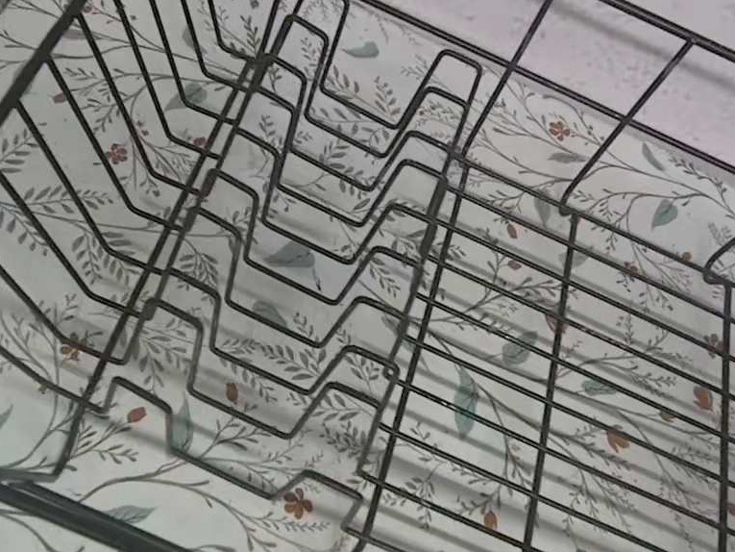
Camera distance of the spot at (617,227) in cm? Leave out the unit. 47.6
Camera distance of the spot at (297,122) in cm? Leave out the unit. 42.3
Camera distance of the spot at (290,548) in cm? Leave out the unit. 31.1
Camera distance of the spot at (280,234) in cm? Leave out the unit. 38.6
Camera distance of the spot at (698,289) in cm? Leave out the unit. 47.3
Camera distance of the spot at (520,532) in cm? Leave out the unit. 35.6
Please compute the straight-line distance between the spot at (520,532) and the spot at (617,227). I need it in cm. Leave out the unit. 22.1
